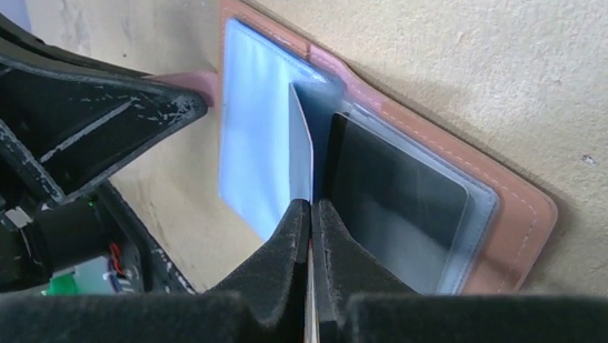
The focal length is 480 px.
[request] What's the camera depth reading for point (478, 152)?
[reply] Around 13.1 cm.
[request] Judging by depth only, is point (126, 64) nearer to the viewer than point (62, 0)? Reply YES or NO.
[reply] YES.
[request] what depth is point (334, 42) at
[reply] Around 16.6 cm.
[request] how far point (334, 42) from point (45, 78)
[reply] Around 13.2 cm.
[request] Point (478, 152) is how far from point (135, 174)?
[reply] Around 33.7 cm.
